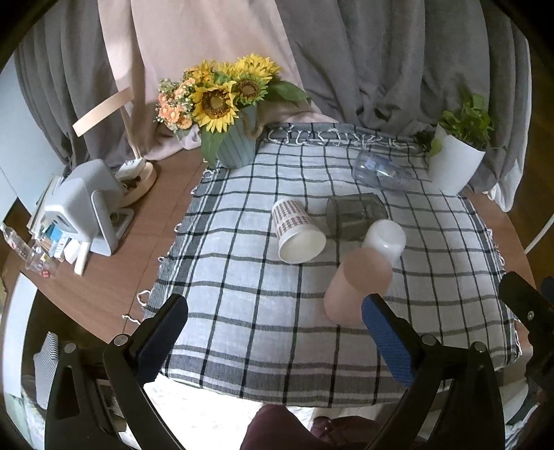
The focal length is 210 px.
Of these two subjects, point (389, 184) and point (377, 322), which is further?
point (389, 184)

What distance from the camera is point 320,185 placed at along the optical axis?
0.446 meters

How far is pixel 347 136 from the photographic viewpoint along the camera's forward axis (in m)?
0.526

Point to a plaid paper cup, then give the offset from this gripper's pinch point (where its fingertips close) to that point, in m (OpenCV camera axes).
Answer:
[297,232], offset (0.032, -0.039, 0.160)

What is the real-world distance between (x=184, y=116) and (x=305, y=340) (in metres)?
0.418

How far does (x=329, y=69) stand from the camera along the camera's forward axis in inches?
15.28

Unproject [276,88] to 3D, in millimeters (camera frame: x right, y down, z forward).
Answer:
(6, -340, 410)

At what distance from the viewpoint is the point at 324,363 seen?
0.240 m

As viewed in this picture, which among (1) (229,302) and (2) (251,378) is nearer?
(2) (251,378)

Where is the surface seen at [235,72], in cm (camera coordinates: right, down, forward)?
(-7.3, -30.7, 31.3)

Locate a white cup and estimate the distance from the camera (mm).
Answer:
[386,238], 274 mm

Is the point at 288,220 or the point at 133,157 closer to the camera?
the point at 288,220

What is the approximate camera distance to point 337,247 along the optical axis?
1.147 ft

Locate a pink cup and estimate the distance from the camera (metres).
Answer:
[356, 287], 0.197 metres

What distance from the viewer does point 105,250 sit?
1.249 ft

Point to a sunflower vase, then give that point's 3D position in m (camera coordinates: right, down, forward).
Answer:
[235,145], at (-0.089, -0.205, 0.454)

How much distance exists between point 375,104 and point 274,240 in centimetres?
45.8

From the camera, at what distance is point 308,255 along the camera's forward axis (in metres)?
0.331

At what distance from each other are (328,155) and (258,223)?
11.00 inches

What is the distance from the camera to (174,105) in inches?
11.91

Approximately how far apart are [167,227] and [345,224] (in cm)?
36.3

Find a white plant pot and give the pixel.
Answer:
[454, 166]

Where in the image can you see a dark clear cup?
(356, 215)
